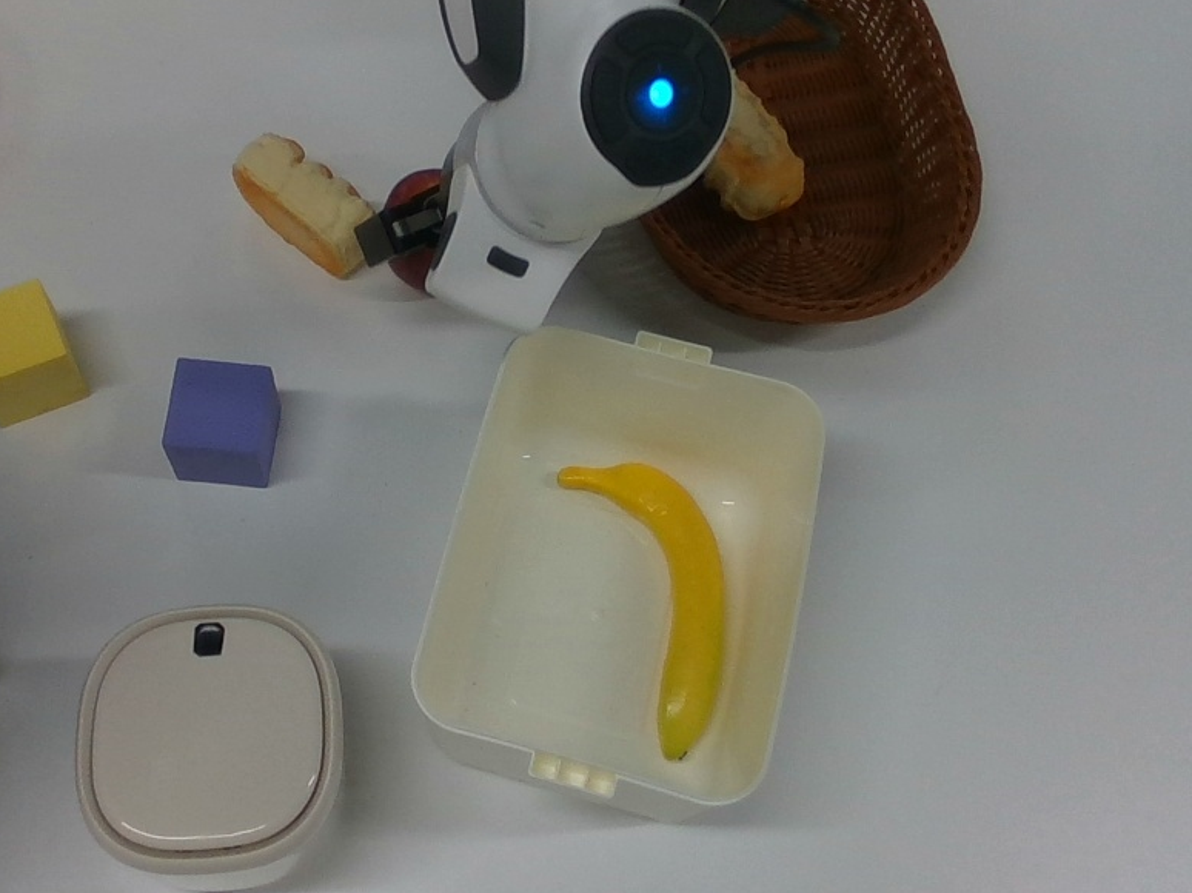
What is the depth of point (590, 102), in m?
0.561
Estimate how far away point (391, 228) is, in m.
0.788
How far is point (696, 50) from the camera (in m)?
0.567
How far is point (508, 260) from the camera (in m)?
0.699
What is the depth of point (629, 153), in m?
0.568
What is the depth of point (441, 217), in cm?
79.0
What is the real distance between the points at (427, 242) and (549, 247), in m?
0.146
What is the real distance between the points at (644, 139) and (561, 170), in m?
0.042
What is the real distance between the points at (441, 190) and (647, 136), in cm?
22.5
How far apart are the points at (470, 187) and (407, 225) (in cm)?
10.7
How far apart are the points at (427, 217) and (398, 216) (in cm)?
1.8
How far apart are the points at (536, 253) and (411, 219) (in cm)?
11.7
